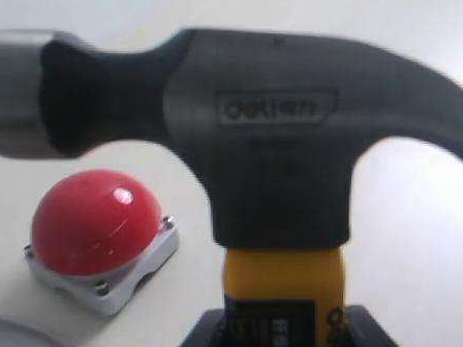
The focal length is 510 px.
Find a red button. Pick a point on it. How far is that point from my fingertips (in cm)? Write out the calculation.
Where the fingertips would meet: pixel (283, 343), depth ≈ 12.0 cm
Red button: pixel (96, 220), depth ≈ 34.6 cm
Ahead = object depth − fingertip depth = 34.6 − 12.0 = 22.6 cm
Right of the fingertips ≈ -12.3 cm
Down from the fingertips ≈ -2.3 cm
Straight-line distance = √(ahead² + right² + down²) = √(22.6² + (-12.3)² + (-2.3)²) = 25.8 cm
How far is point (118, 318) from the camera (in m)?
0.368
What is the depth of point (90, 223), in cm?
34.5
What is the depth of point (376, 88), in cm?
8.0
